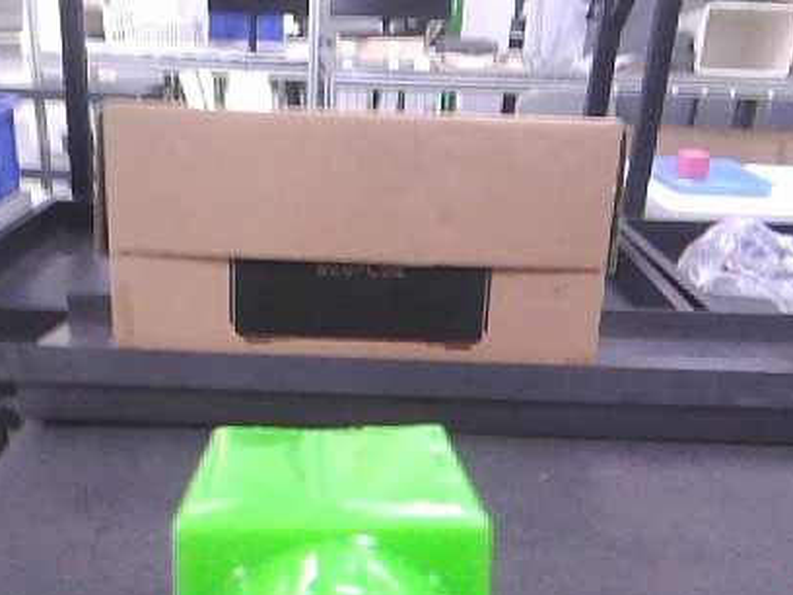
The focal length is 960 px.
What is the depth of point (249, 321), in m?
0.895
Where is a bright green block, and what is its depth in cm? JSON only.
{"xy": [333, 547], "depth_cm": 9.5}
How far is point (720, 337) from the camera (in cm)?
111.9
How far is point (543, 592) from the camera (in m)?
0.703
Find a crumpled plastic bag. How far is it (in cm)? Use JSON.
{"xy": [764, 263], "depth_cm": 160.1}
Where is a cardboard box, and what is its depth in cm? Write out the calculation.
Position in the image: (360, 234)
Opposite edges: (106, 225), (611, 242)
Size in the image = √((611 - 106)² + (242 - 225)²) = 505 px
Physical size ≈ 45.1 cm
Distance = focal length × physical size / size in the image = 960 × 45.1 / 505 = 85.7 cm
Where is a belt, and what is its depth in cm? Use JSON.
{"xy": [745, 586], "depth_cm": 71.9}
